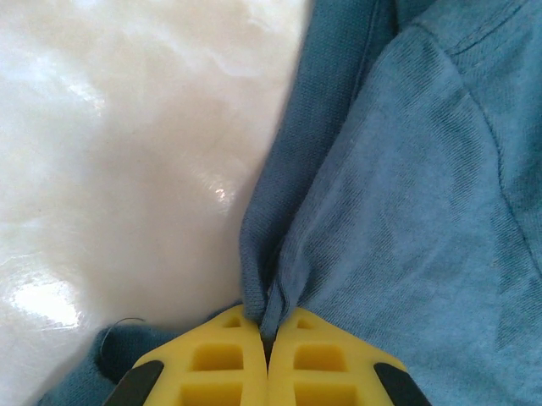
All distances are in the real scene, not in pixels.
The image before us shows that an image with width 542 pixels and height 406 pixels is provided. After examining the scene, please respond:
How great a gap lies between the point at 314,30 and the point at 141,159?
56 millimetres

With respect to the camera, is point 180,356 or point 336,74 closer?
point 180,356

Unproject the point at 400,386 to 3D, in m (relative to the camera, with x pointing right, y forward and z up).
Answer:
(0.023, 0.057, -0.031)

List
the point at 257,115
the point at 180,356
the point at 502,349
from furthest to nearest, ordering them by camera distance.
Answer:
the point at 502,349 > the point at 257,115 > the point at 180,356

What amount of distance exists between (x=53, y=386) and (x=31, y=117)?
2.67 inches

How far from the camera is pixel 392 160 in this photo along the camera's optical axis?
0.306 feet

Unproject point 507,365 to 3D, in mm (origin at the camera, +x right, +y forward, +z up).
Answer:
(88, 119, -58)

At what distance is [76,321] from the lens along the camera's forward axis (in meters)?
0.09

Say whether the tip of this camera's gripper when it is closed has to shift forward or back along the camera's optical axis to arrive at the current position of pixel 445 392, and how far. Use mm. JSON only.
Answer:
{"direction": "forward", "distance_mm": 24}

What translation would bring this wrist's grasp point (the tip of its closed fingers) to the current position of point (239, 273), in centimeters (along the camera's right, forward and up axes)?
(-0.8, 0.1, 1.5)

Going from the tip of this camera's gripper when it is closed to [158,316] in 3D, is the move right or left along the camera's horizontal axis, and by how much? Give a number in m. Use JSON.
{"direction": "left", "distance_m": 0.030}

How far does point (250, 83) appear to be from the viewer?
8.6 centimetres

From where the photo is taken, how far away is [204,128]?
3.34 inches

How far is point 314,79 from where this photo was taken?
89 millimetres

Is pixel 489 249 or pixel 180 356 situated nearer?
pixel 180 356

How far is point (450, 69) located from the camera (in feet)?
0.30

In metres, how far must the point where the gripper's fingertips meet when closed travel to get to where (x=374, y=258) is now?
0.04

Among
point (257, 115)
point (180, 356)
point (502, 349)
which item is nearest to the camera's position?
point (180, 356)

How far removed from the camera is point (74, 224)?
0.265 feet

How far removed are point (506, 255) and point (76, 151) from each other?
131mm

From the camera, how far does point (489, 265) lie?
108 millimetres

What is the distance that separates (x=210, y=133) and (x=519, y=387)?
0.471 feet

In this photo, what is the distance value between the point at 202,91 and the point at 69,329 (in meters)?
0.07

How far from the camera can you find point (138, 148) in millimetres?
82

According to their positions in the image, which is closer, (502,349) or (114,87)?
(114,87)

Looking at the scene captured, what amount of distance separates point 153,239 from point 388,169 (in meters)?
0.07

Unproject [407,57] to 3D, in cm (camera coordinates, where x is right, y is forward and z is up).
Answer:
(3.8, 8.9, 4.0)
